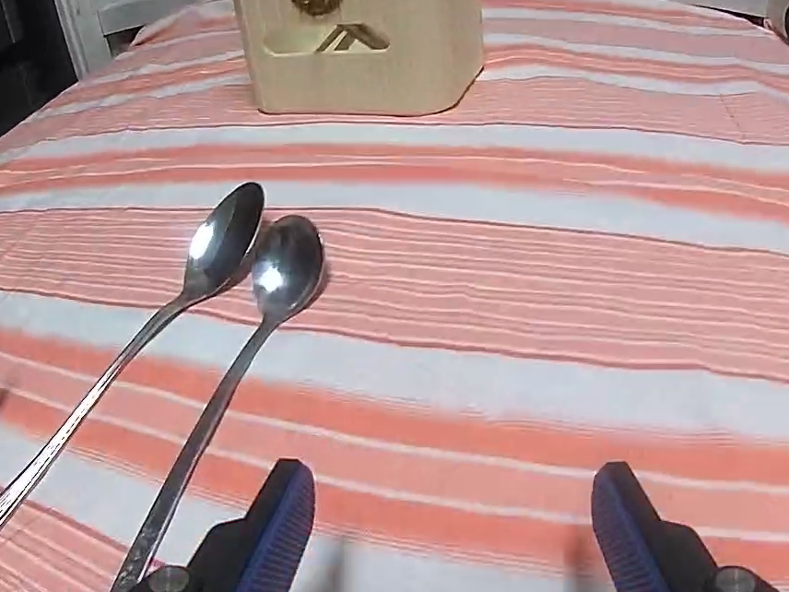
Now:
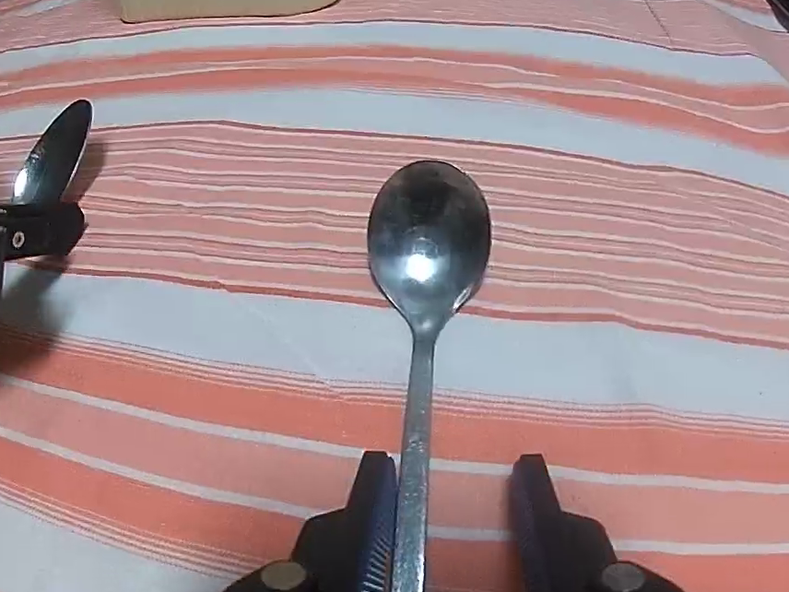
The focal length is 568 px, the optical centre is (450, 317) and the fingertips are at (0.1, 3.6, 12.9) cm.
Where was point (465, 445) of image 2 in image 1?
[585, 459]
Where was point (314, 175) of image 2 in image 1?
[457, 257]
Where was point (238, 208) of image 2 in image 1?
[397, 281]
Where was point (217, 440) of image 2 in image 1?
[392, 453]
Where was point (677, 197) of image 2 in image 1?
[749, 272]
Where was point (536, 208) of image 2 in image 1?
[637, 284]
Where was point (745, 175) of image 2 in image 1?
out of view
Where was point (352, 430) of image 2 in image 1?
[498, 448]
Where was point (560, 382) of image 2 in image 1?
[657, 414]
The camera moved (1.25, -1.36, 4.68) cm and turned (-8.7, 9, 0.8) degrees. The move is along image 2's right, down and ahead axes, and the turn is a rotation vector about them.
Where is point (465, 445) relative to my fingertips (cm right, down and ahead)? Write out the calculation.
Match in image 1: (585, 459)
Lens distortion: small
Corrected for the turn = (585, 459) rotated by (8.7, -9, -0.8) degrees = (492, 366)
Shift in y = 366 - 445 = -79 px
Pixels from centre = 366 - 317 = 49 px
Depth = (focal length * move down - pixels from centre * move ahead) / shift = (568 * (-1.36) - 49 * 4.68) / (-79) = (-772.48 - 229.32) / (-79) = -1001.8 / (-79) = 12.7 cm
Right of the camera = (x - centre x) * depth / focal length = (465 - 450) * 12.7 / 568 = 0.3 cm
Down from the camera = (y - centre y) * depth / focal length = (445 - 317) * 12.7 / 568 = 2.9 cm
From the fingertips = (right, down, depth) - fingertips = (0.3, 2.9, 12.7) - (0.1, 3.6, 12.9) = (0.2, -0.7, -0.2) cm
Would the fingertips close on that exact spot? yes
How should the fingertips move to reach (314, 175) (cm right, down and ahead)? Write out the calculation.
Match in image 1: (457, 257)
Lens distortion: too large to triangulate
Estimated depth ~ 19.3 cm
Right of the camera ~ -4.8 cm
Down from the camera ~ -5.0 cm
From the fingertips = (right, down, depth) - fingertips = (-4.8, -5.0, 19.3) - (0.1, 3.6, 12.9) = (-4.9, -8.6, 6.4) cm
Would the fingertips close on that exact spot? no
